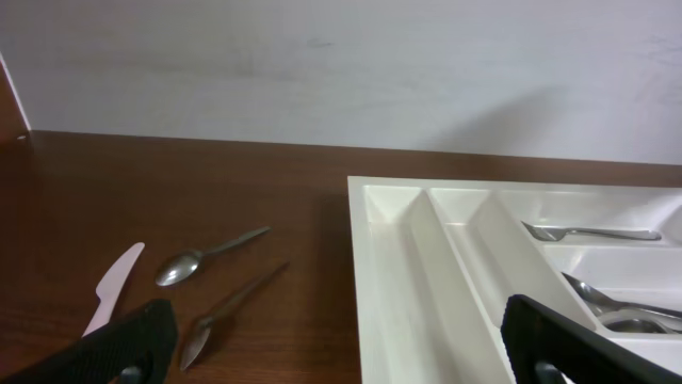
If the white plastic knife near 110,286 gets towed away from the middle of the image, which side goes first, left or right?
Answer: left
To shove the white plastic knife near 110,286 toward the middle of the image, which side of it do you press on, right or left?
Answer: left
